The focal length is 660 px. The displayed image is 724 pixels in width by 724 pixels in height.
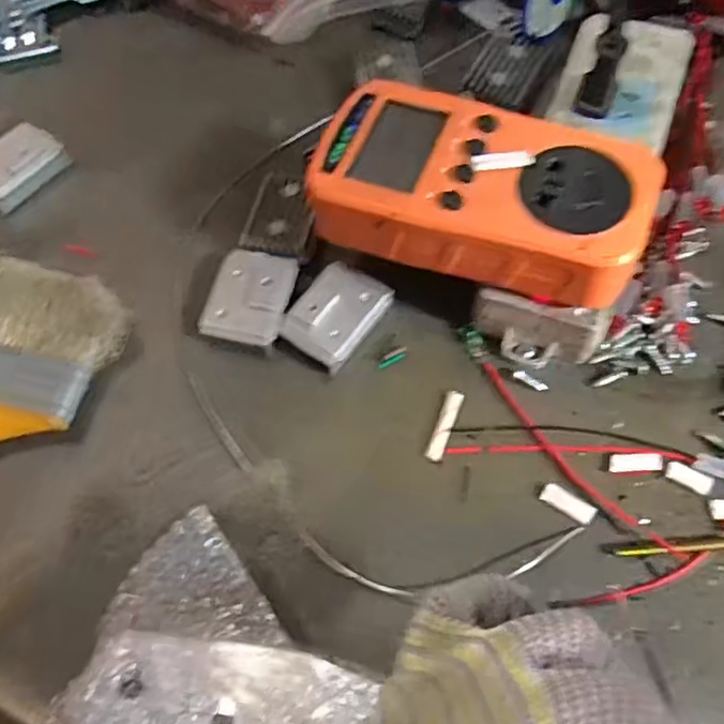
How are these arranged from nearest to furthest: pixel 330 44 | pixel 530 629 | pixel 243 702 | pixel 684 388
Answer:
pixel 530 629 < pixel 243 702 < pixel 684 388 < pixel 330 44

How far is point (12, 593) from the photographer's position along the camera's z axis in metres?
0.25

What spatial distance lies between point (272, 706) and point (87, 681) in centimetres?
6.5

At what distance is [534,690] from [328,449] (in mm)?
147

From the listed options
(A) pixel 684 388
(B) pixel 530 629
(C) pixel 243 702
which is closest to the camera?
(B) pixel 530 629

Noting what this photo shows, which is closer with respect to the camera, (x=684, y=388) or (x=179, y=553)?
(x=179, y=553)

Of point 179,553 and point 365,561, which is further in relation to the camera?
point 365,561

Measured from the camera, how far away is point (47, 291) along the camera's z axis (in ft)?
0.95

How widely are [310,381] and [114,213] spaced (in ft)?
0.45

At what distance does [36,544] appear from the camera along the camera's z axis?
25.9 centimetres

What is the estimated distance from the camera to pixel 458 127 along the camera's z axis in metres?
0.26

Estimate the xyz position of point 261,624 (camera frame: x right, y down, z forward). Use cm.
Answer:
(-3.2, 8.4, 21.1)

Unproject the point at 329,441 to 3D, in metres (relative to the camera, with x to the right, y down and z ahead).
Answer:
(-0.014, 0.034, 0.279)

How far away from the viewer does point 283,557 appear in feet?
0.83

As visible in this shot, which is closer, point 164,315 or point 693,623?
point 693,623

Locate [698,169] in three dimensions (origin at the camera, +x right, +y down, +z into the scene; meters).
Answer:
(0.165, -0.094, 0.323)

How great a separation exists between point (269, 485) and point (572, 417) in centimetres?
12.9

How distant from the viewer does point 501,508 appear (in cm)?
26.0

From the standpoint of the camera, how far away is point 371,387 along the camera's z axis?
28.9 centimetres

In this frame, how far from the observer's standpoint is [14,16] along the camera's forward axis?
39.1 cm

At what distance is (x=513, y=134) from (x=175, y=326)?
166mm

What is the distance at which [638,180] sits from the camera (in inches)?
9.49

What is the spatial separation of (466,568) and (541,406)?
74 millimetres
